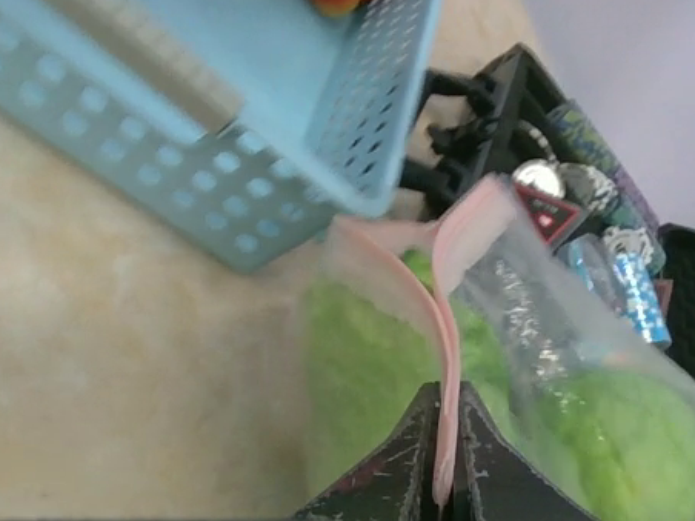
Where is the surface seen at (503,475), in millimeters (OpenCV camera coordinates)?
(22, 30, 88)

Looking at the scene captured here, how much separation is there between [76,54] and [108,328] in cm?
9.3

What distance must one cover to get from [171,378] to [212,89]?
11.0cm

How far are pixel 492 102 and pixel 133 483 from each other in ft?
1.073

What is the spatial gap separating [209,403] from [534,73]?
0.391m

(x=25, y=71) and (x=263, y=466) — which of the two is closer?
(x=25, y=71)

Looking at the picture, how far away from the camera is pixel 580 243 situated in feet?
1.374

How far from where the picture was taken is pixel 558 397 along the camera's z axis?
0.222m

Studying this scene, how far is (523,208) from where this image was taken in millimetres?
420

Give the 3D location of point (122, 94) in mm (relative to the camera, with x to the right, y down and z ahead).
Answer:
(-72, -54, 240)

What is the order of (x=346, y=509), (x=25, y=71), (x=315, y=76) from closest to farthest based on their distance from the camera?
(x=346, y=509) < (x=25, y=71) < (x=315, y=76)

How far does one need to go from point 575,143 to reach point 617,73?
9.47 inches

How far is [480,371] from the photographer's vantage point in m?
0.197

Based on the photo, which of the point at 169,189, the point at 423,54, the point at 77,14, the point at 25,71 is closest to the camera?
the point at 77,14

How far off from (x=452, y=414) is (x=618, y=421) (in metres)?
0.124

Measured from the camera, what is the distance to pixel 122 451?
0.241 m

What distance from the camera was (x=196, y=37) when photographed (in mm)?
350

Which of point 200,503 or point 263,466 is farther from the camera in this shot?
point 263,466

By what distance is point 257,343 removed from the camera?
0.978ft

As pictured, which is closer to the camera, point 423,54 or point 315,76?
point 423,54

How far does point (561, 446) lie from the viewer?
213mm

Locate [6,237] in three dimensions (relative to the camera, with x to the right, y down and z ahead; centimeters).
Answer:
(-11.4, -0.7, 25.0)

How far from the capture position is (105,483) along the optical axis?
0.763 ft
